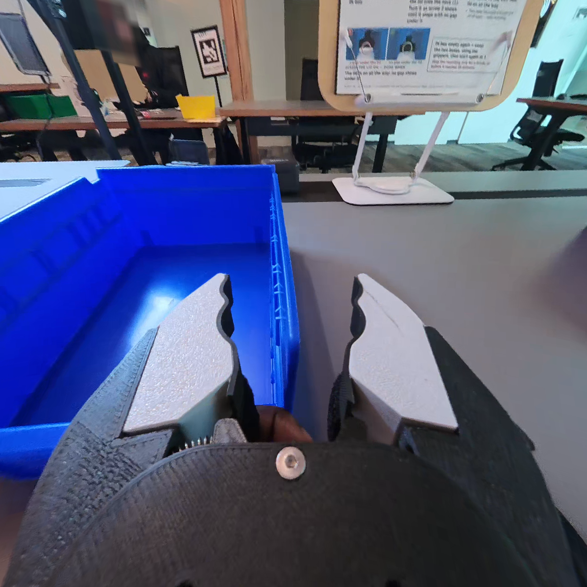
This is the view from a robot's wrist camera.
[INFO] camera depth of the surface at (526, 107): 391.1 centimeters
[INFO] nearer to lens (the surface at (331, 12) / the surface at (514, 134)): The surface at (331, 12)
[INFO] depth reading for the surface at (97, 249): 27.2 centimeters
[INFO] deeper object, the surface at (417, 306) vs the surface at (473, 119): The surface at (473, 119)
[INFO] the surface at (59, 227) range from camera: 22.8 centimeters
[INFO] point-to-point distance the surface at (417, 306)–the surface at (526, 107): 590.1 centimeters
